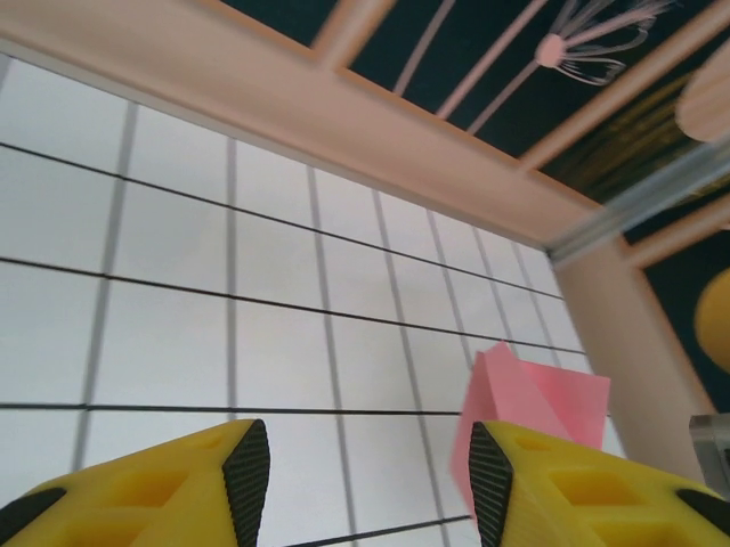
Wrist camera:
* **point 39,419-point 640,156 closer to camera:** point 39,419
* **range point 39,419 to point 640,156 (inches):** 32
* **point 509,252 z-depth (inches):** 29
* **est. distance point 224,326 to point 562,158 (inches):** 22
* **estimated depth of point 715,139 (inches):** 27
* **distance point 715,139 to point 289,218 (inches):** 26
* **point 562,158 camera range (inches):** 27
* **distance from camera to point 289,218 (inches):** 19
